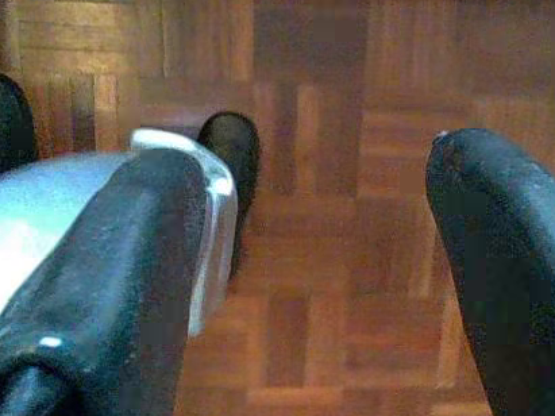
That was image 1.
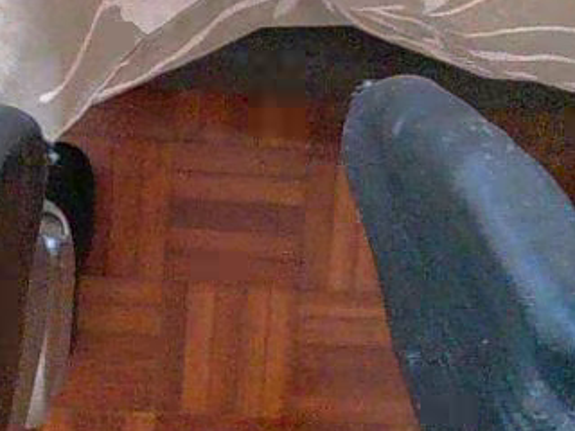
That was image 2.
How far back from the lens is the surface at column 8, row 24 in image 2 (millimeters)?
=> 170 millimetres
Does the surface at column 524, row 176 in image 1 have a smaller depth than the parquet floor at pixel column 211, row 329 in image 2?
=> yes
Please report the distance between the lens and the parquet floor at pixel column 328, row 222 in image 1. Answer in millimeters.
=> 671 millimetres
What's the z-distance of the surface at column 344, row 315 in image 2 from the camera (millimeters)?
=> 702 millimetres
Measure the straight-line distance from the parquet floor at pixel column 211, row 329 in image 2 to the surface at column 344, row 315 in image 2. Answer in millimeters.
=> 129 millimetres
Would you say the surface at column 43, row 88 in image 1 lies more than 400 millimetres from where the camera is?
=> yes
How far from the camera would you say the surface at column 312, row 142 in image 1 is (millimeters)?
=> 650 millimetres
